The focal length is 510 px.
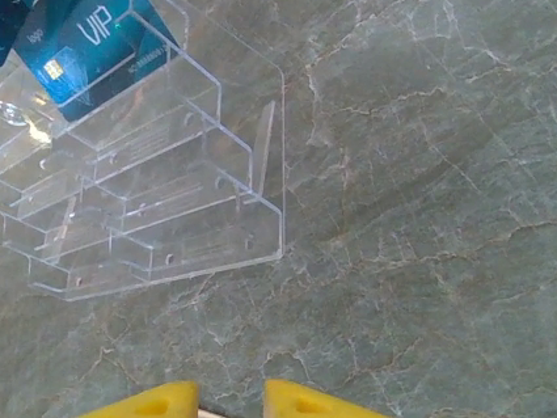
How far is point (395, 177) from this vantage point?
8.44 inches

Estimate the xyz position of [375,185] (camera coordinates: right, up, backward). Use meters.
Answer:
(0.040, 0.010, -0.219)

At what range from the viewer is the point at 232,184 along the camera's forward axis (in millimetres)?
273

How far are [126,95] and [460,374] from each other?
0.612 feet

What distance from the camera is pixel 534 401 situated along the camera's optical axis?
0.532ft

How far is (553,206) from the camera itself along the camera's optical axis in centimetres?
17.4

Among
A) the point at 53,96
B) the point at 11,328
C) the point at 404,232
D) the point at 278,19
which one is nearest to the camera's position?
the point at 404,232

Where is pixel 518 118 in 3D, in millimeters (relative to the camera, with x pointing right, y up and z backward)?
(85, 32, -189)

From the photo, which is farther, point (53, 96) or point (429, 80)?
point (53, 96)

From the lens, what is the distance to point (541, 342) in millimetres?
165

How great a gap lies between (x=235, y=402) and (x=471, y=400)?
0.350 feet

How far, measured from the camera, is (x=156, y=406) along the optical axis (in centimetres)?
7.8

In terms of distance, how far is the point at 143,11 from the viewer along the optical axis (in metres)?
0.21

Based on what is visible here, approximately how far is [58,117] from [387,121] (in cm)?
18.0

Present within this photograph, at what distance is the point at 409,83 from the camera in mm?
222

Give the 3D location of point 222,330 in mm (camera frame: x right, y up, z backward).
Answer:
(-28, -60, -252)

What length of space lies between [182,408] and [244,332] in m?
0.17

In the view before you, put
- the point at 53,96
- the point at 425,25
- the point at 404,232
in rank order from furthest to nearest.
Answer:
1. the point at 53,96
2. the point at 425,25
3. the point at 404,232

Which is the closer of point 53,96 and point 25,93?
point 53,96

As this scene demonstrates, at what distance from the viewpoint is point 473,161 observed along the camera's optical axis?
7.69 inches

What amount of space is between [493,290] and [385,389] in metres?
0.05

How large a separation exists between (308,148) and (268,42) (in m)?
0.08

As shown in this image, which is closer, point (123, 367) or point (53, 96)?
point (53, 96)
